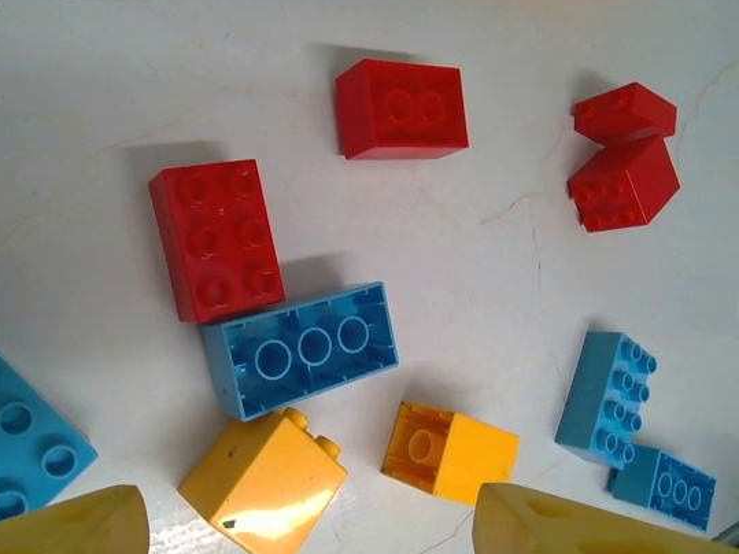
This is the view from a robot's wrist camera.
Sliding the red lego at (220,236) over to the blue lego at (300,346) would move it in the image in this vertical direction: down.
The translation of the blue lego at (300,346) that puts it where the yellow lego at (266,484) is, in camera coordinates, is 0.010 meters left, 0.041 meters down and 0.016 meters back.
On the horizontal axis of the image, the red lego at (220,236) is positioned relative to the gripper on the left.
